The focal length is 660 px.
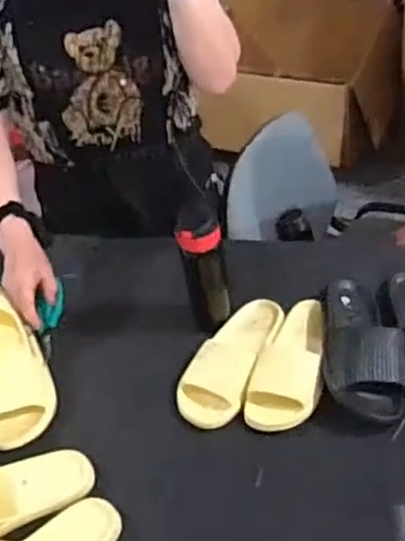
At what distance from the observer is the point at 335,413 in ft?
2.909

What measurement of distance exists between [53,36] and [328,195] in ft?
2.354

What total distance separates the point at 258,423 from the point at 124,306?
1.010ft

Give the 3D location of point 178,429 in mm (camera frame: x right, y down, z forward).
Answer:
(-35, 230, 938)

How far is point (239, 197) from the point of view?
133.7cm

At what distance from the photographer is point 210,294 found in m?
1.011

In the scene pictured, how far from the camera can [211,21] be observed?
109.3cm

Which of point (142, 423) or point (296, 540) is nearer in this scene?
point (296, 540)

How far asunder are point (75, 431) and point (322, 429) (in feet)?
1.170

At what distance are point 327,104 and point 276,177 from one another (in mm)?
825

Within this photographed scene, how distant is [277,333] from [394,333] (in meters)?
0.181

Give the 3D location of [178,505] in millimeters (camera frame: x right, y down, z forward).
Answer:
(-33, 312, 848)

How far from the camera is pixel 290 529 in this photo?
805 mm

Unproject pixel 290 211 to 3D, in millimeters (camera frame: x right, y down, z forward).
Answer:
(190, -120, 1432)

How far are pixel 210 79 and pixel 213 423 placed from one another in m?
0.569

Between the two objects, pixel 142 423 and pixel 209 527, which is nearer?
pixel 209 527

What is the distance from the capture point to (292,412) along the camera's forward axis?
902mm

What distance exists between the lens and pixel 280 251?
1216 mm

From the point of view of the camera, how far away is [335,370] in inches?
35.51

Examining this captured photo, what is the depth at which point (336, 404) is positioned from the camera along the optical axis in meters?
0.894
